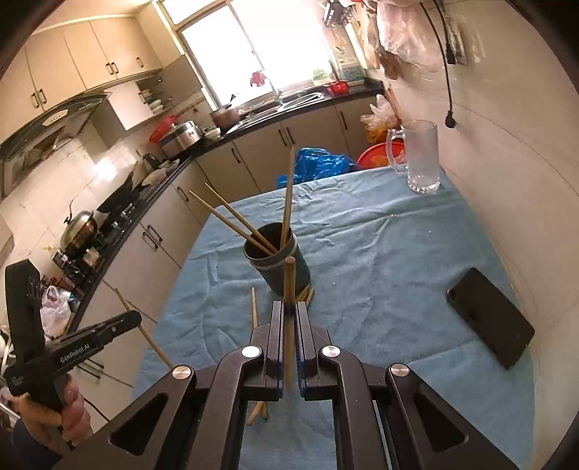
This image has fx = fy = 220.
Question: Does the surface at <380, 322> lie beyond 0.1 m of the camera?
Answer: yep

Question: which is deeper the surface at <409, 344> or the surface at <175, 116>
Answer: surface at <175, 116>

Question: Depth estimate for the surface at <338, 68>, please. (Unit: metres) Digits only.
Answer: 1.2

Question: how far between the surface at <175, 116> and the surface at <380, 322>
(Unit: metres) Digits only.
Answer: 2.3

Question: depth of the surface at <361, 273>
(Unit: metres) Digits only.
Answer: 0.4

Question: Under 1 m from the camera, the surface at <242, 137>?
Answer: nope

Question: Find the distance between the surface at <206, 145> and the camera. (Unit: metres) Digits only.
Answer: 1.5

